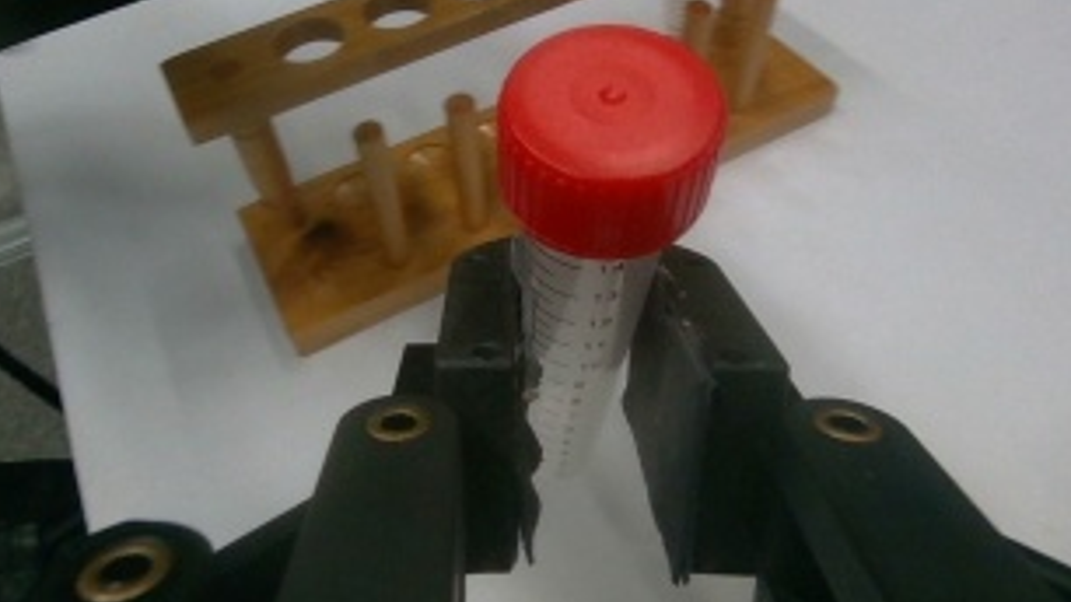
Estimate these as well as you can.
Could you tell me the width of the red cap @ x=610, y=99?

0.6 inches.

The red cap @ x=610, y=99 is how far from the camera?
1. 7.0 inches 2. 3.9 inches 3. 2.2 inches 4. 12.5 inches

3. 2.2 inches

